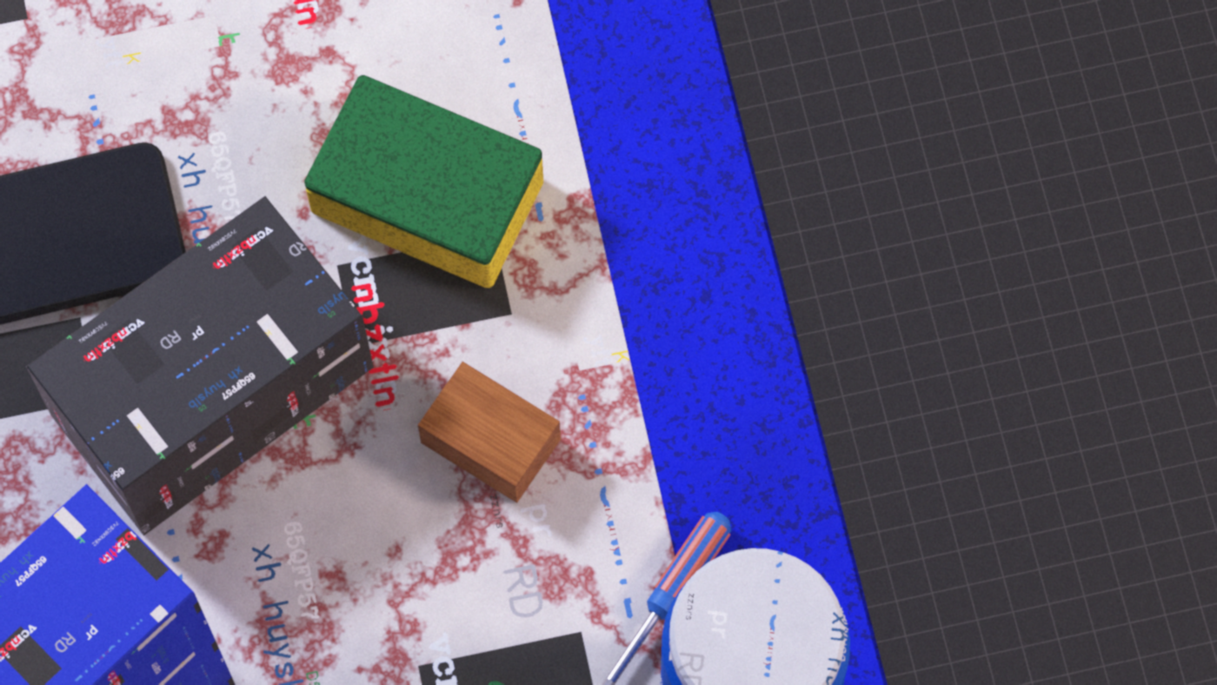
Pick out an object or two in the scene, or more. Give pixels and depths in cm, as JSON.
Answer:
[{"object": "screwdriver", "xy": [675, 578], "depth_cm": 155.9}, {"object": "sponge", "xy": [425, 181], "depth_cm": 159.7}]

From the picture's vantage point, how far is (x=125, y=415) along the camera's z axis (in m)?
1.525

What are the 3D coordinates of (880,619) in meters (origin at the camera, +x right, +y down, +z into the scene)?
(0.191, 0.194, 2.476)

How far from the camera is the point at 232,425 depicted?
1.541m

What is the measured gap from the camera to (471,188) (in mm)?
1596

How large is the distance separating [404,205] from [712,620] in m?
0.282

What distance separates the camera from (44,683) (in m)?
1.391

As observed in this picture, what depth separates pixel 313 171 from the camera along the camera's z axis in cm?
159.9

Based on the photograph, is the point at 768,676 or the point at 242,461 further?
the point at 242,461

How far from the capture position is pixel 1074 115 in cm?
260.0

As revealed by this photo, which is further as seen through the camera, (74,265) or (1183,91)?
(1183,91)

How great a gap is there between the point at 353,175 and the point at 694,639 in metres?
0.308

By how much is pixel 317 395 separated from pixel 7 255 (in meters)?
0.161

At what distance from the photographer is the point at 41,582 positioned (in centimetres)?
140.4

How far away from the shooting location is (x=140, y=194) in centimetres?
162.7

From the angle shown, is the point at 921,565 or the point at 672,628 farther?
the point at 921,565

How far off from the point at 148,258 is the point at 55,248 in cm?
4.3

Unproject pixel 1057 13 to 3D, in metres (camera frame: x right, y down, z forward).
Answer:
(0.334, -0.245, 2.627)
